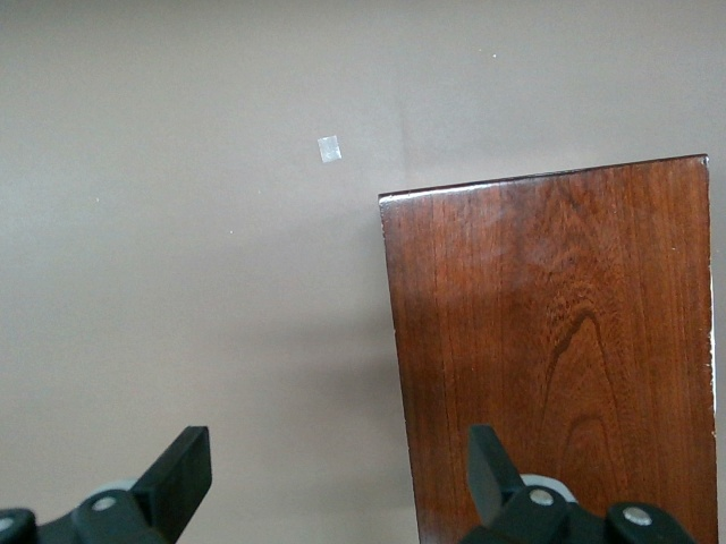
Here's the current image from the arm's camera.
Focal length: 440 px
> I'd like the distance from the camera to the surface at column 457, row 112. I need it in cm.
I'd say 54cm.
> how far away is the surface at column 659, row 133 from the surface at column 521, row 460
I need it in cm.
About 43cm.
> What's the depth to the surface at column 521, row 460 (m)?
Depth: 0.37m.
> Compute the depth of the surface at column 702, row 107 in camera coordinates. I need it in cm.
Estimated at 52cm.
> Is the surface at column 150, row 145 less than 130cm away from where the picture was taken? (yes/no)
Yes.
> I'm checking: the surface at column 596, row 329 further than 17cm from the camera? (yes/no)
Yes.
